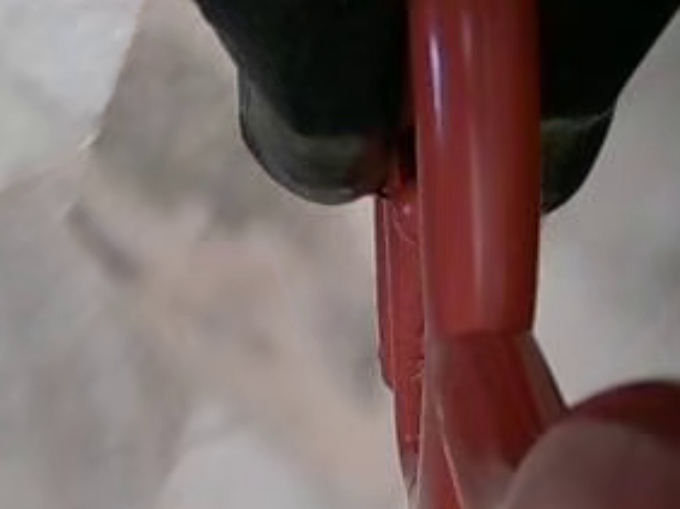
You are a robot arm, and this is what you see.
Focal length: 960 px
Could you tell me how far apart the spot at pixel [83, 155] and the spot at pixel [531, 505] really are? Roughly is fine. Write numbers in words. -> Twenty-six inches.
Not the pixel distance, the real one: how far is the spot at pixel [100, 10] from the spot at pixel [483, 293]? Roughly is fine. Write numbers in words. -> Twenty-five inches.
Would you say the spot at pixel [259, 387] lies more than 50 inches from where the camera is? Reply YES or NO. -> NO.
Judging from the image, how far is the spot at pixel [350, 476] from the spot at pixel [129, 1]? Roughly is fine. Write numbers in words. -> Fifteen inches.
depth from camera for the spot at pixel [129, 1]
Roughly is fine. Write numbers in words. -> Twenty-six inches.
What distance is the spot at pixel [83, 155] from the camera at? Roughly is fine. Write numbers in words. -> Twenty-seven inches.
